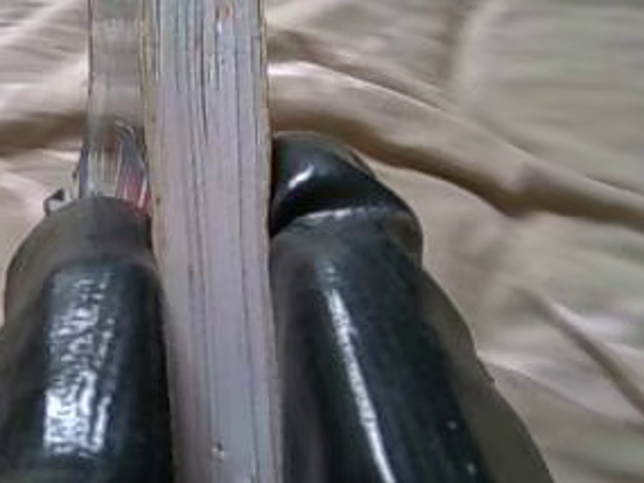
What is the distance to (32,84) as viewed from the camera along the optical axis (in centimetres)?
43.7

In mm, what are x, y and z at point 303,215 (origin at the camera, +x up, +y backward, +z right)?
(2, -81, -2)

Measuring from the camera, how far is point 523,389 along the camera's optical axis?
35.9 cm

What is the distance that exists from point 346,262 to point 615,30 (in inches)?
16.98

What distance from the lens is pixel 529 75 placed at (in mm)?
452

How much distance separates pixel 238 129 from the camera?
7.7cm

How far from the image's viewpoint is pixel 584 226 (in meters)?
0.402

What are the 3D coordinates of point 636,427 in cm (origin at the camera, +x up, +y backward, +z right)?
(-7.0, -34.9, 11.4)

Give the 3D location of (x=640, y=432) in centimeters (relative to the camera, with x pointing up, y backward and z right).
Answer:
(-7.1, -34.9, 11.5)

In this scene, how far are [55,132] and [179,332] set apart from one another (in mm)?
376

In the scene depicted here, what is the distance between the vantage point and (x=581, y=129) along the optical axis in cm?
43.3

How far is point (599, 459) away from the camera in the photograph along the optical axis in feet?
1.126

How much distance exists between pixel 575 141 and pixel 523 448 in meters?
0.377

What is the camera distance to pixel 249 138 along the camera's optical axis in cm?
7.7

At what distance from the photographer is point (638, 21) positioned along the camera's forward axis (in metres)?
0.471
